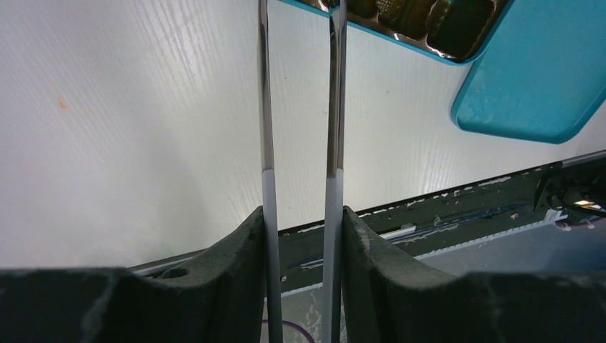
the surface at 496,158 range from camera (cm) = 38.5
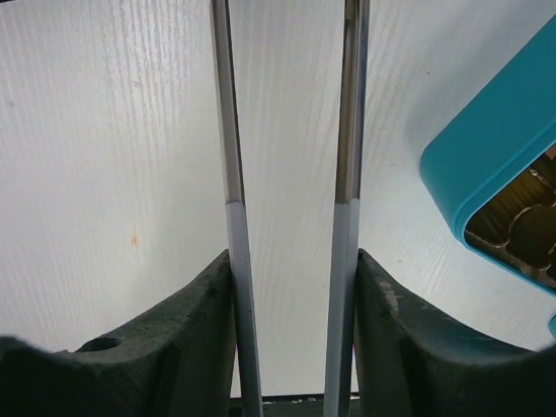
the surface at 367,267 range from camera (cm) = 11.9
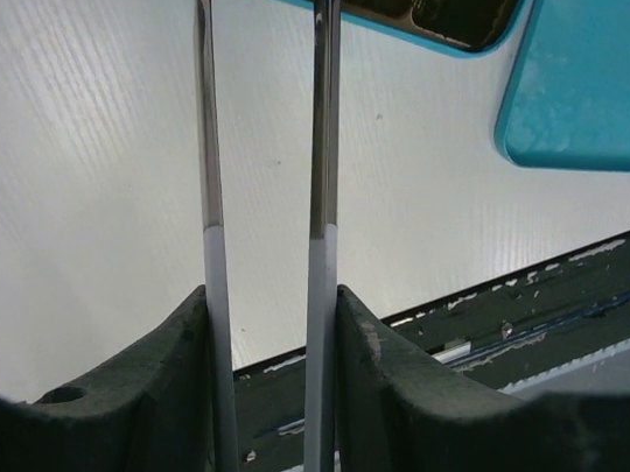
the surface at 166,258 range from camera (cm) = 30.3
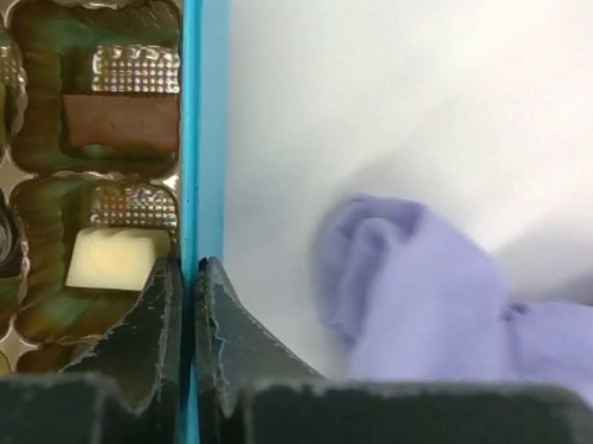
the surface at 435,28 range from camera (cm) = 29.5
